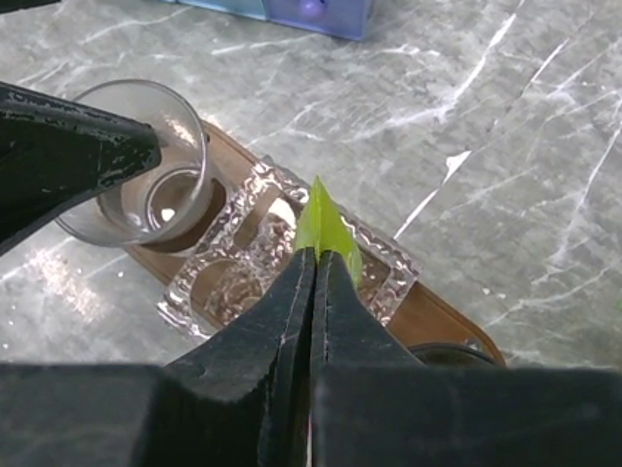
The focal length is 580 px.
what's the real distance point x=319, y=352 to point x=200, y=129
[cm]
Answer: Estimated: 20.7 centimeters.
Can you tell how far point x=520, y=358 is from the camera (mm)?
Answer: Looks like 376 millimeters.
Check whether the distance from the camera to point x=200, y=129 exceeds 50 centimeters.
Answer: No
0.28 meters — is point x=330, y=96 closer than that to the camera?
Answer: No
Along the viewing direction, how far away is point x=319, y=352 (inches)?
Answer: 3.4 inches, roughly.
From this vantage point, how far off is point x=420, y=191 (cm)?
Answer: About 40.0 centimeters.
